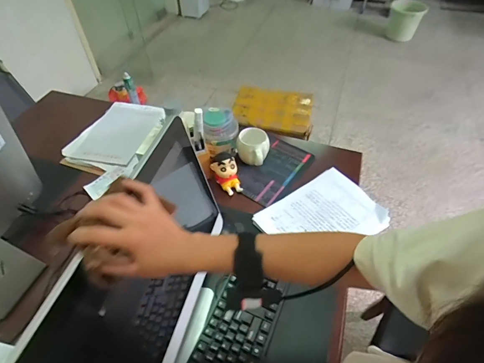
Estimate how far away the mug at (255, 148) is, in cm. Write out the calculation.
Endpoints: (252, 127), (252, 165)
Physical span ≈ 11.3 cm
Span in the image = 165 − 127 = 38 px
Focal length ≈ 310 px
Depth = focal length × physical span ÷ span in the image = 310 × 11.3 ÷ 38 = 92.2 cm
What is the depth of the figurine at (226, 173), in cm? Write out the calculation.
Endpoints: (218, 153), (233, 195)
Physical span ≈ 12.2 cm
Span in the image = √((233 − 218)² + (195 − 153)²) = 45 px
Depth = focal length × physical span ÷ span in the image = 310 × 12.2 ÷ 45 = 84.0 cm
